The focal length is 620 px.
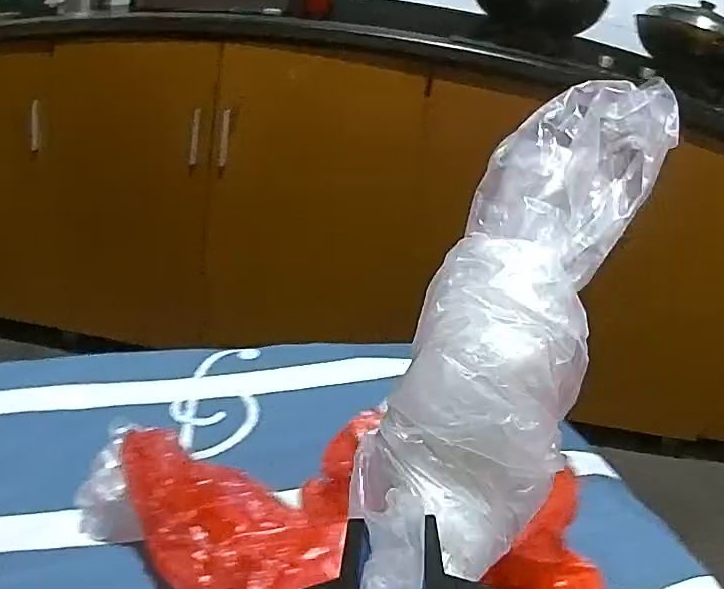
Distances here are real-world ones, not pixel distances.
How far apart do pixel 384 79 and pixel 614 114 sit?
3.199 ft

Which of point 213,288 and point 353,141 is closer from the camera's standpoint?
point 353,141

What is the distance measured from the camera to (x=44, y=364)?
17.44 inches

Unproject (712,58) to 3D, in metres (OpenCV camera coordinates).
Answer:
(0.747, -0.545, 1.128)

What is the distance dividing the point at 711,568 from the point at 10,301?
1652mm

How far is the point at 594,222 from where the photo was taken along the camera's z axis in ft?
0.482

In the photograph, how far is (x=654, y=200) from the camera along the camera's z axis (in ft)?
3.521

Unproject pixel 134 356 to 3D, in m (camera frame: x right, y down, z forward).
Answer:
(-0.183, 0.045, 0.472)

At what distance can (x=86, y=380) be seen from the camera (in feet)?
1.418

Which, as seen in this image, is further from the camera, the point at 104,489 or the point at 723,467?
the point at 723,467

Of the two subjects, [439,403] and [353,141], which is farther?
[353,141]

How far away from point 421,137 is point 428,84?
0.323 feet

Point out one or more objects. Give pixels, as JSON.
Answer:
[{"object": "clear plastic bag", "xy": [511, 332]}]

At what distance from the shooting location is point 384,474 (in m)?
0.129

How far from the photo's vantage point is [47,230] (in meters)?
1.242

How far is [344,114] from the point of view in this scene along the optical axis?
3.577 feet

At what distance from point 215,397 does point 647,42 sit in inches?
50.04

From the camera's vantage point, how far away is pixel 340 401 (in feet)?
1.478
